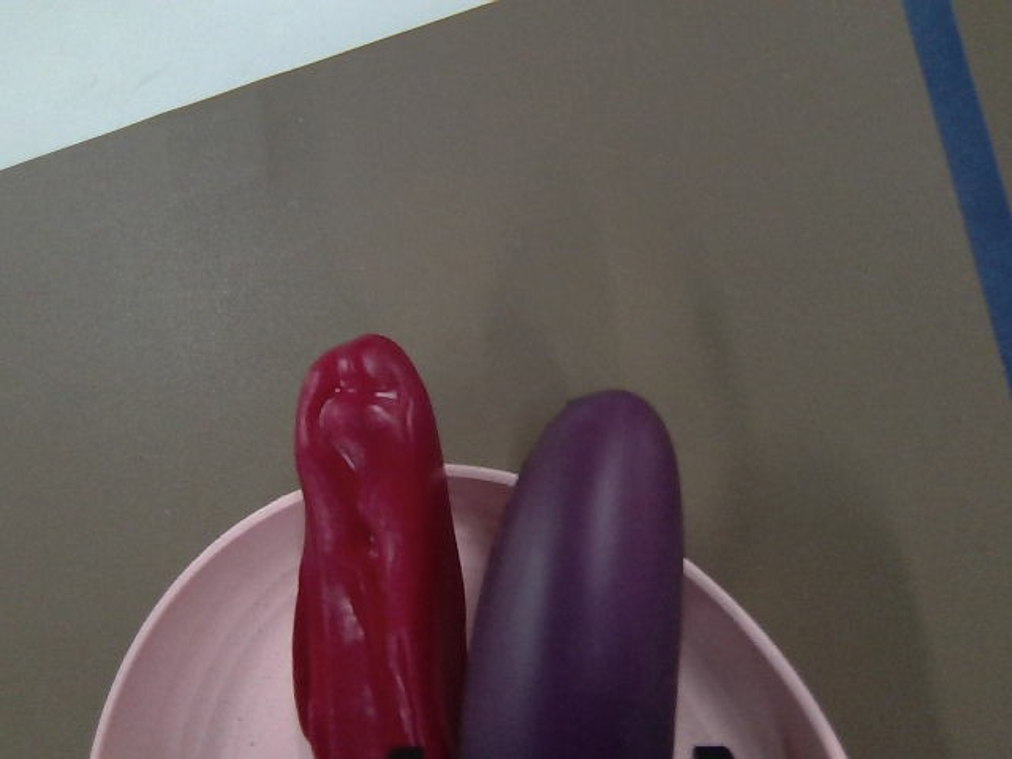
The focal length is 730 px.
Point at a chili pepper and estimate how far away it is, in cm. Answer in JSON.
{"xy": [377, 633], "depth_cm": 15.4}
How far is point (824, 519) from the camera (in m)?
0.184
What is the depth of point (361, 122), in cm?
23.4
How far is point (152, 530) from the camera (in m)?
0.240
